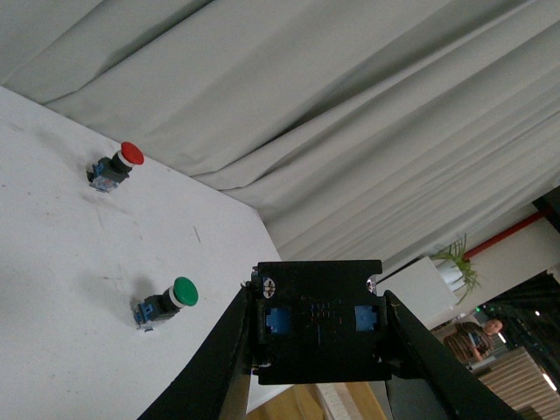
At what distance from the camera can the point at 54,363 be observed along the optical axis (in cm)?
31.2

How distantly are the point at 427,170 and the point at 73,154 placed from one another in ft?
3.09

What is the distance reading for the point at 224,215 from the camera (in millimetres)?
821

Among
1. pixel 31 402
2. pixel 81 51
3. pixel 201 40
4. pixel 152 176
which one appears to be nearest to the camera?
pixel 31 402

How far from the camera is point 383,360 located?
86mm

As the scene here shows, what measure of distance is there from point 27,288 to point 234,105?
428 mm

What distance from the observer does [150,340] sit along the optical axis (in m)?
0.42

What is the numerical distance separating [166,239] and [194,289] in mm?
168

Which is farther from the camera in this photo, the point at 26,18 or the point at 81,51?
the point at 81,51

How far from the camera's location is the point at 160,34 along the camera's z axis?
1.503ft

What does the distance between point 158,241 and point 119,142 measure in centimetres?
20.0

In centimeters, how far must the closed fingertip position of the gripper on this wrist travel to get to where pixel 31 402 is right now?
30.6

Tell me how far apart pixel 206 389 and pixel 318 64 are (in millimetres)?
632

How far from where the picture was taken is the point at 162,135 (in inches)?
24.56

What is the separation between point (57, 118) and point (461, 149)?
3.376ft

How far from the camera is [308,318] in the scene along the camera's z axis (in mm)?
84

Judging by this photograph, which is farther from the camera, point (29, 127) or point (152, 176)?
point (152, 176)

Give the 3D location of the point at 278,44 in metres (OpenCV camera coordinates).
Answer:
(-0.003, -0.268, 0.545)

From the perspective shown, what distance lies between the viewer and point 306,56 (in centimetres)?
59.0

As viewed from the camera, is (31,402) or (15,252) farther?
(15,252)

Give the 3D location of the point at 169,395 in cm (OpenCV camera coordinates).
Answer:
(-2.0, 3.2, 6.2)

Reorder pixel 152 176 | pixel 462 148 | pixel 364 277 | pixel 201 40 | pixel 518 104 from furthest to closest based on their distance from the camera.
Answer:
pixel 462 148 > pixel 518 104 > pixel 152 176 > pixel 201 40 > pixel 364 277

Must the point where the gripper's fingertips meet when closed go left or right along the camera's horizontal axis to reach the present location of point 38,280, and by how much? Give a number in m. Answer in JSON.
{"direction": "left", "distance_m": 0.249}

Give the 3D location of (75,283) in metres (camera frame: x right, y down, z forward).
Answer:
(-0.223, 0.075, 0.378)

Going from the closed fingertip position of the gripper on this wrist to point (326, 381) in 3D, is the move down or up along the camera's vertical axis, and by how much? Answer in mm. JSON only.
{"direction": "down", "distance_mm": 17}

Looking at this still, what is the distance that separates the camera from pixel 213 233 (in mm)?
727

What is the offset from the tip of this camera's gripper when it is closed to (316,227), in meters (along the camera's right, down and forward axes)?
(0.104, 0.020, 1.007)
